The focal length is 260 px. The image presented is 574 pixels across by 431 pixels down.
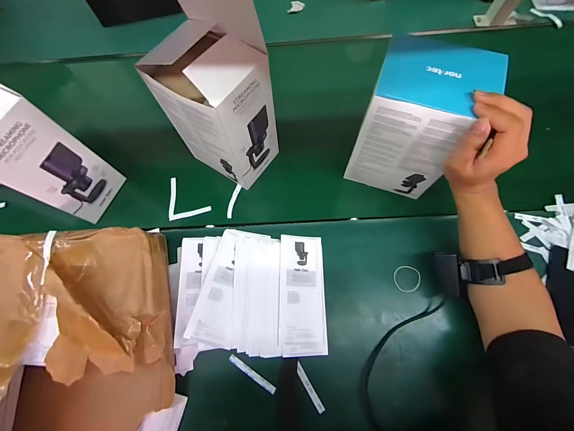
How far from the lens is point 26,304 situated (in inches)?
15.75

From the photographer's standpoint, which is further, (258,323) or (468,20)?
(468,20)

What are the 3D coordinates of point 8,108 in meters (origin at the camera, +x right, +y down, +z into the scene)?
(-0.377, -0.145, 0.354)

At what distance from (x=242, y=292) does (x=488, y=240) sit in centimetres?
38.1

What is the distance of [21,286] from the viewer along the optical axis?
0.408 meters

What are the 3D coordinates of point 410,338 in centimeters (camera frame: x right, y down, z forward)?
(20.1, 20.1, 42.7)

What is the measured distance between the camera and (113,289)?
38.6 centimetres

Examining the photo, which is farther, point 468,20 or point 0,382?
point 468,20

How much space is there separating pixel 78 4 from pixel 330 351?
1406 millimetres

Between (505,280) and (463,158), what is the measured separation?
0.605 ft

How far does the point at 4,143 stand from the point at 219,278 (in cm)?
35.2

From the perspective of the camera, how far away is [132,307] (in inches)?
15.19

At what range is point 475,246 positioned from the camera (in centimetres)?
38.7

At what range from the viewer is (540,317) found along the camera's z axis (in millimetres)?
346

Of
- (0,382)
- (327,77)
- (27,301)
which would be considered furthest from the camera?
(327,77)

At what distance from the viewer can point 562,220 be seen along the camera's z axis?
478mm

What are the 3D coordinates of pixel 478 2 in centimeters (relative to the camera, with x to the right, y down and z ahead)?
(51.0, -56.8, 69.8)

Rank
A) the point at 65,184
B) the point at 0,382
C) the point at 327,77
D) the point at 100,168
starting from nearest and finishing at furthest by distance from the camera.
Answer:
the point at 0,382 < the point at 65,184 < the point at 100,168 < the point at 327,77

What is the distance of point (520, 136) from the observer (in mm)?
291

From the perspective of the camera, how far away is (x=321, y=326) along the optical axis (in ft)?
1.426

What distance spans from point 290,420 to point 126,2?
1.124 meters

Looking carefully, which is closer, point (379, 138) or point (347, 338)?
point (379, 138)

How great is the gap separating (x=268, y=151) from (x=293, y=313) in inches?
12.24
